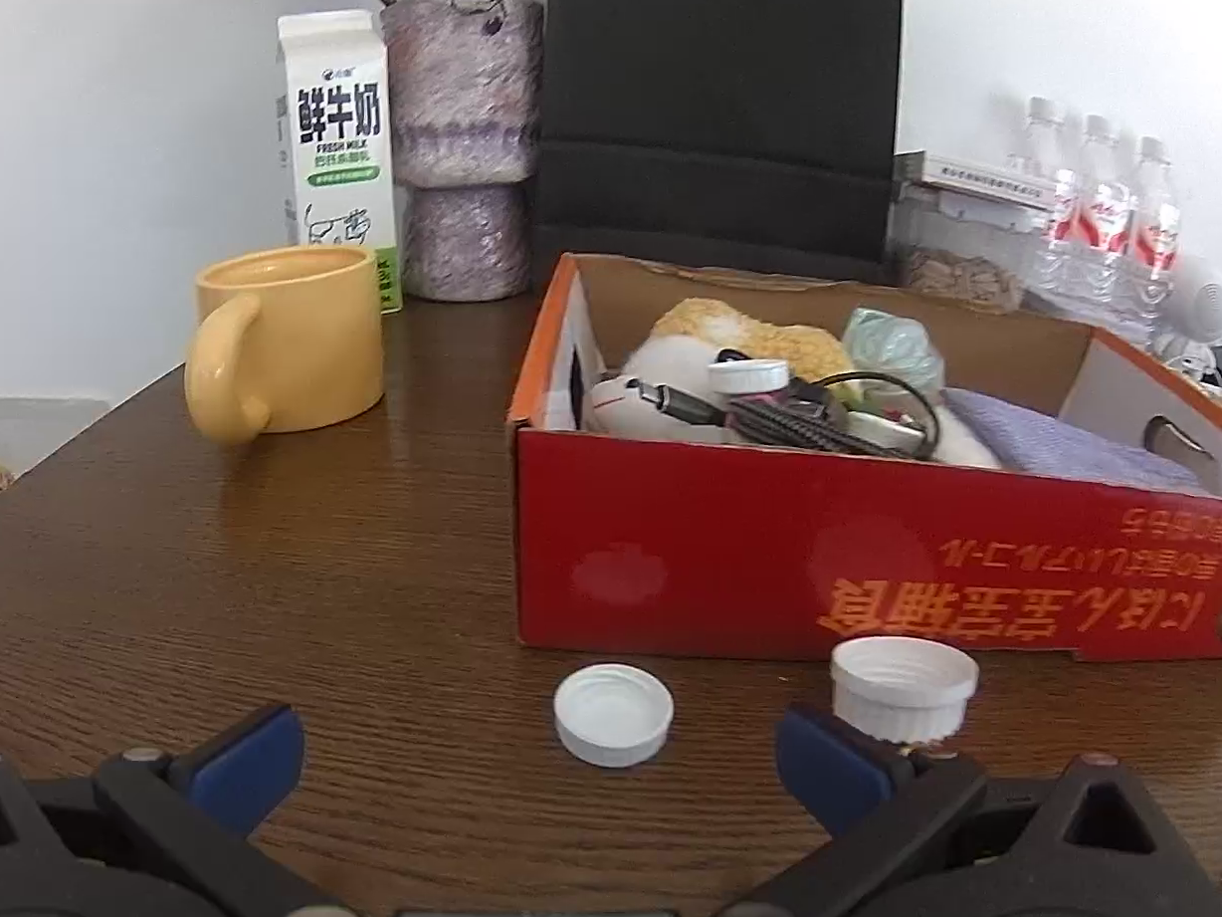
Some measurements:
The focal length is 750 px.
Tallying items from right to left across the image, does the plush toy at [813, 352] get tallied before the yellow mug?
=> yes
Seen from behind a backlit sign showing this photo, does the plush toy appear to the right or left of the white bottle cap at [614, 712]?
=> left
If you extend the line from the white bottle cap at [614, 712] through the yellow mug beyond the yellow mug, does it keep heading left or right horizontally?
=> left
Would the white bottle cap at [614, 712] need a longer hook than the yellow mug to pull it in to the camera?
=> no
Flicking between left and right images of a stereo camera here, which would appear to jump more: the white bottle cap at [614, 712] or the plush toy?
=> the white bottle cap
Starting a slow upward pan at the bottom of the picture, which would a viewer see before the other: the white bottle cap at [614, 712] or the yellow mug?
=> the white bottle cap
